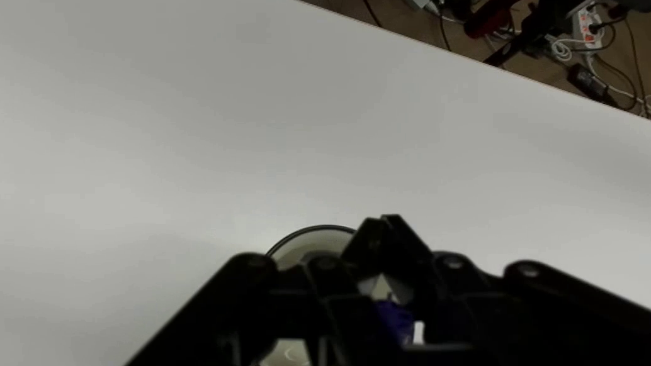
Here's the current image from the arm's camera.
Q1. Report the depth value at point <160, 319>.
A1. 28.7 centimeters

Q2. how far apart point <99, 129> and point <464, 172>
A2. 28.7 centimeters

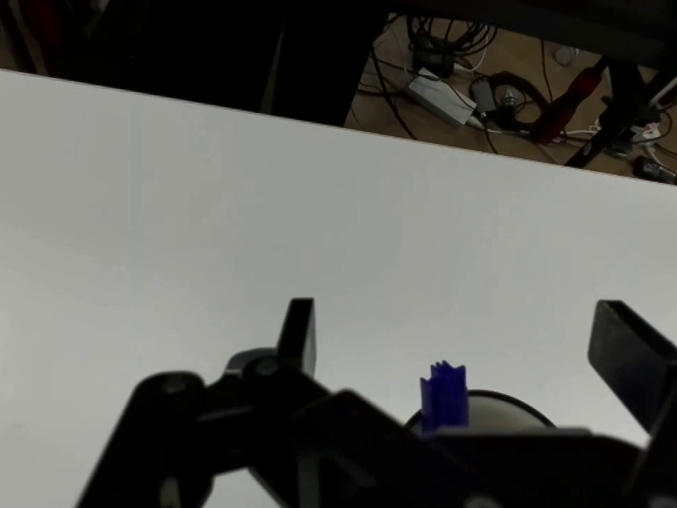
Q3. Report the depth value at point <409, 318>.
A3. 31.9 centimeters

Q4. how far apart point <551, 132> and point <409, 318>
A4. 34.6 centimeters

